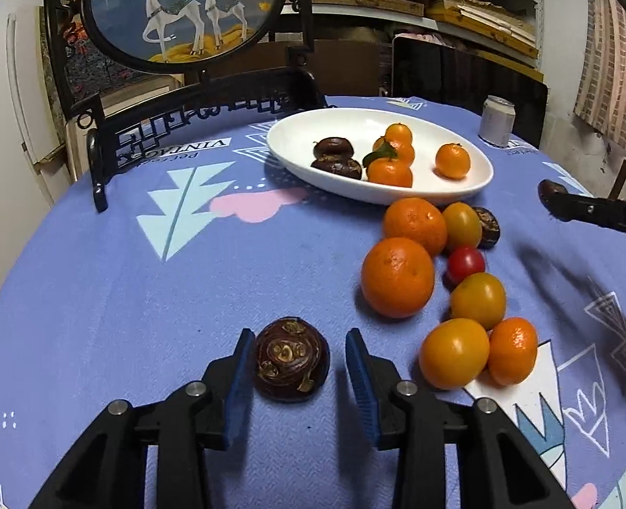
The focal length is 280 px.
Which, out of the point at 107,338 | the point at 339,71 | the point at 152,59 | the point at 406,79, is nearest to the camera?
the point at 107,338

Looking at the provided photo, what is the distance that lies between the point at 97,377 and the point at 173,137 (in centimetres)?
35.2

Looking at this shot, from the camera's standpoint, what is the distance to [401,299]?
0.135m

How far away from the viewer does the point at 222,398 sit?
0.227 feet

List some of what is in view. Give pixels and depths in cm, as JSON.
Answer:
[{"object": "blue patterned tablecloth", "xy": [127, 288], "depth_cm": 17.1}]

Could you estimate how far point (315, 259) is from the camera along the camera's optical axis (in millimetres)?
192

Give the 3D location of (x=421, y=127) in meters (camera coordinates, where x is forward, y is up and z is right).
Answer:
(0.349, 0.185, 0.158)

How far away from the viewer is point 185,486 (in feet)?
0.122

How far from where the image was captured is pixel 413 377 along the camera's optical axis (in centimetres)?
13.0

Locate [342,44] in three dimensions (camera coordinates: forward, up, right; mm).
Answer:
(879, 859, 129)

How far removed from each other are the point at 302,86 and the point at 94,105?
33.4cm

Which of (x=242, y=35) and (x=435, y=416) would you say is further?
(x=242, y=35)

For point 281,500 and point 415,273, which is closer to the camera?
point 281,500

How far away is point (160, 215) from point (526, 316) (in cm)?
32.2

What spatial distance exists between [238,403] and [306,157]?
271 mm

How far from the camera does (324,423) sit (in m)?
0.113

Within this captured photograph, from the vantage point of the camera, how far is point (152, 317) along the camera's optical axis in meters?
0.154

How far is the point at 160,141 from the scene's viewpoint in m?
0.342
